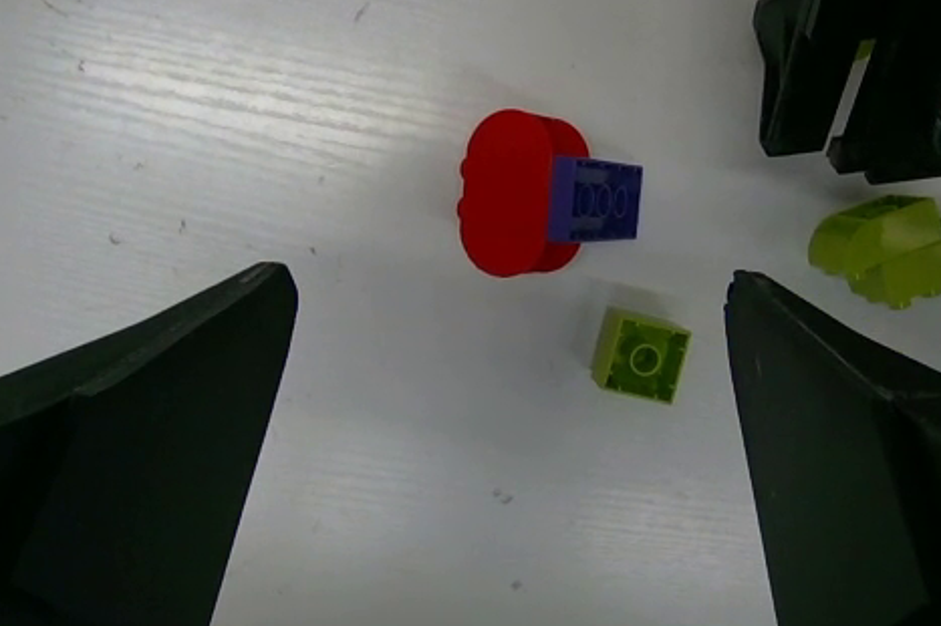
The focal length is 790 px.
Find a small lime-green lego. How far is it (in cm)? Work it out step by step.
Position in the image: (641, 351)
Edge pixels: (596, 344), (680, 367)
Span in the image = sqrt((680 - 596)^2 + (367 - 344)^2) = 87 px
Physical span: about 3.6 cm
Distance from the camera = focal length * physical span / span in the image = 790 * 3.6 / 87 = 32.7 cm
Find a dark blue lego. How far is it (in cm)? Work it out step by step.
Position in the image: (593, 194)
Edge pixels: (591, 241), (598, 161)
Span in the image = sqrt((598 - 591)^2 + (241 - 161)^2) = 80 px
Physical span: about 3.1 cm
Distance from the camera = focal length * physical span / span in the image = 790 * 3.1 / 80 = 30.6 cm
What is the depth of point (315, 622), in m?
0.328
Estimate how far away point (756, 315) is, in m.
0.127
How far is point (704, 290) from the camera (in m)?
0.350
